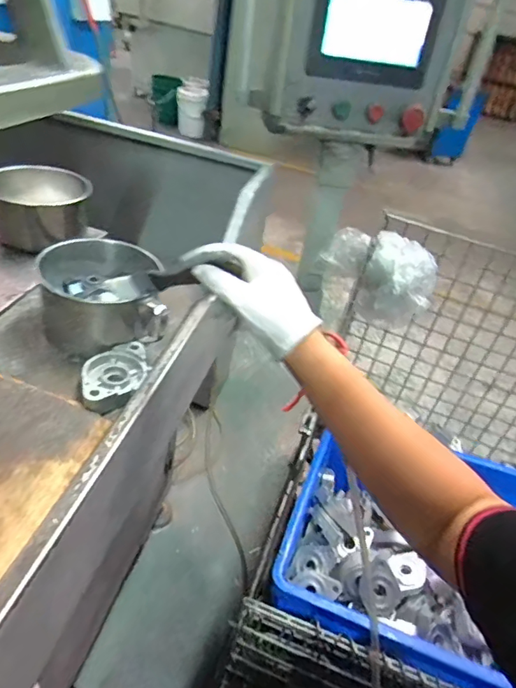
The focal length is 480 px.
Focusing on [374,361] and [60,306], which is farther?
[374,361]

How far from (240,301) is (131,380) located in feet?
0.59

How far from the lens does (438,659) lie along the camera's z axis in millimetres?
687

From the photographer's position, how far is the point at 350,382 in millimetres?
431

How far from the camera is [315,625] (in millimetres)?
700

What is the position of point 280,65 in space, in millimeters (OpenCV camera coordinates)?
(36, -438, 750)

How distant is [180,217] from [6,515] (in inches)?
28.68

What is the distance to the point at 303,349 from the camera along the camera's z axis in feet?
1.39

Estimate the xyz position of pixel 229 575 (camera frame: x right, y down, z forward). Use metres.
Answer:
(-0.077, 0.616, 1.270)

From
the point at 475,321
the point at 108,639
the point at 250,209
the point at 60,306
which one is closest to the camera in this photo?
the point at 60,306

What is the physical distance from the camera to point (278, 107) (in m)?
0.79

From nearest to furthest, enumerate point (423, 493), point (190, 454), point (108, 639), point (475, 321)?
point (423, 493), point (108, 639), point (475, 321), point (190, 454)

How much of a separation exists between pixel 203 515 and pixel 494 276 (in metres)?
0.99

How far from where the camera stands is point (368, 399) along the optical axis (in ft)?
1.42

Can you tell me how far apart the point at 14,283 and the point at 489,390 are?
4.173 ft

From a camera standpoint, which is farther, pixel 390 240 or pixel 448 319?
pixel 448 319

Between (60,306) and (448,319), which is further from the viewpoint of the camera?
(448,319)

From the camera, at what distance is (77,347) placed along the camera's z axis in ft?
1.80

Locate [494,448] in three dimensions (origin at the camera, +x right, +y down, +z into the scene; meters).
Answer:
(0.736, 0.324, 1.485)

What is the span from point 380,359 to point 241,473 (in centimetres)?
57.3

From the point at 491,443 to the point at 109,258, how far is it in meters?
1.34

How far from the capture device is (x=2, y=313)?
1.942ft

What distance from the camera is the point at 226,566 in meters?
1.28
